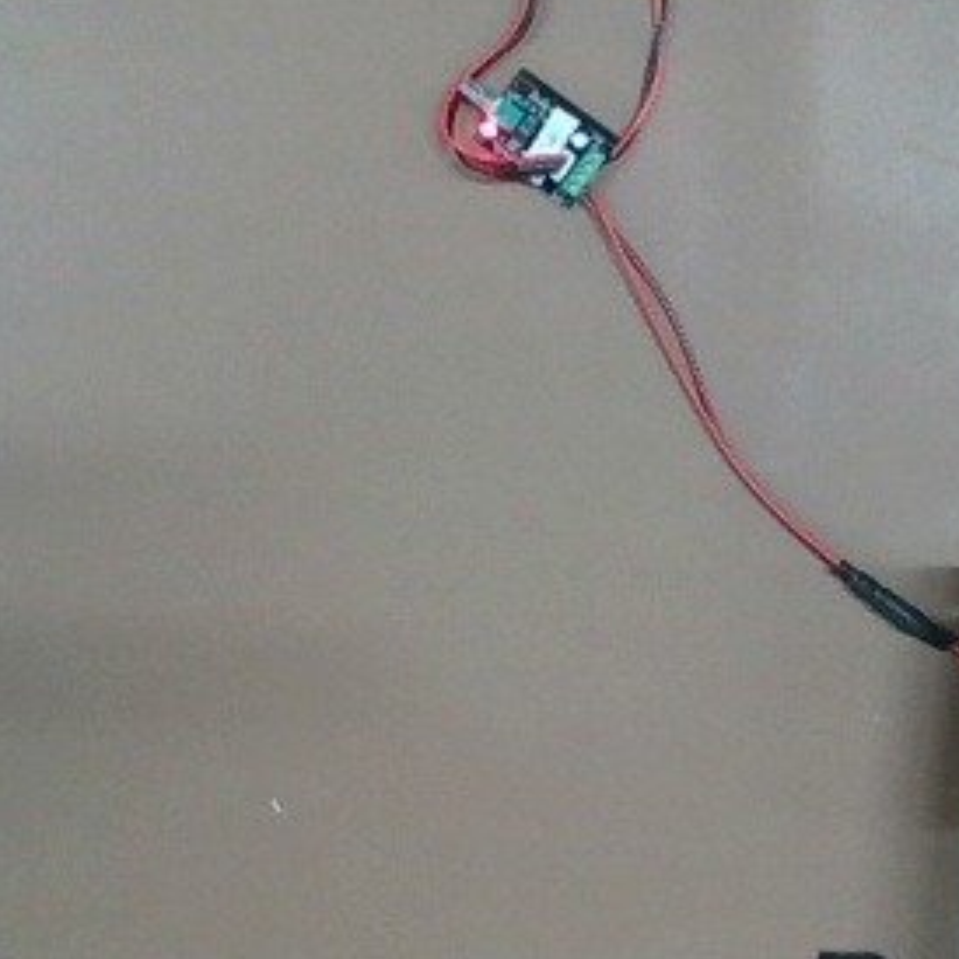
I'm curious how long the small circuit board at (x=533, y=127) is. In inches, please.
2.0
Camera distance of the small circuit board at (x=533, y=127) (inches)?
21.5
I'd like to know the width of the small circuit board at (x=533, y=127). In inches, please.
1.3
